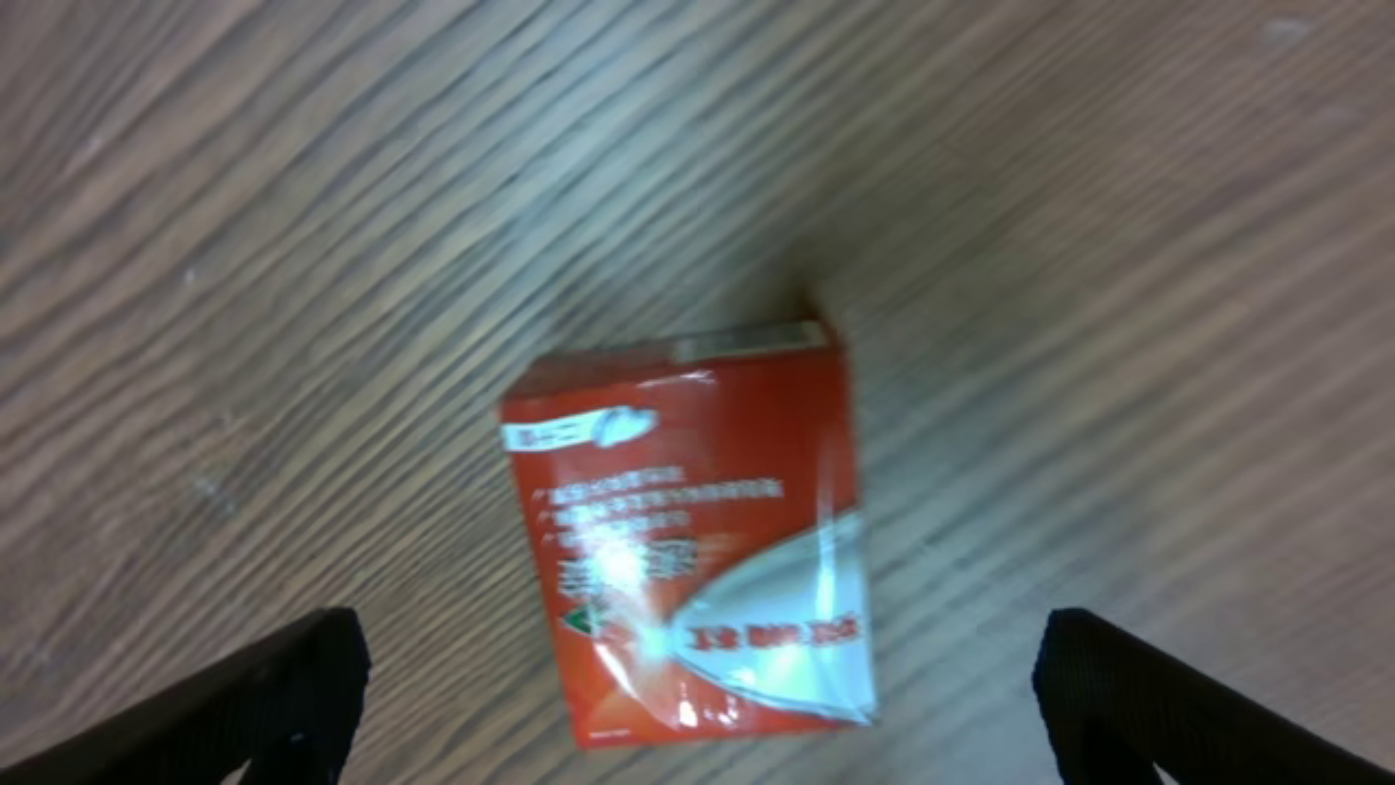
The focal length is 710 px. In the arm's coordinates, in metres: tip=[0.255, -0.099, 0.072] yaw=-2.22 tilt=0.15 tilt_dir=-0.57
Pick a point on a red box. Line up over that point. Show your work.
Red box: pixel (681, 437)
Where the gripper would land: (695, 492)
Offset right in the picture ≈ -0.003 m
Offset up in the picture ≈ 0.012 m
Picture right, in the arm's axes = (cos(yaw), sin(yaw)) = (cos(-2.22), sin(-2.22)) = (-0.605, -0.797)
Picture up, in the arm's axes = (-sin(yaw), cos(yaw)) = (0.797, -0.605)
Move = offset right × picture right + offset up × picture up = -0.003 × (-0.605, -0.797) + 0.012 × (0.797, -0.605) = (0.011, -0.005) m
Goal = tip + move = (0.255, -0.099) + (0.011, -0.005) = (0.266, -0.104) m
Distance to move = √(0.011² + (-0.005)²) = 0.012 m
Lined up to begin with (within 0.02 m)? 0.012 < 0.02, so yes
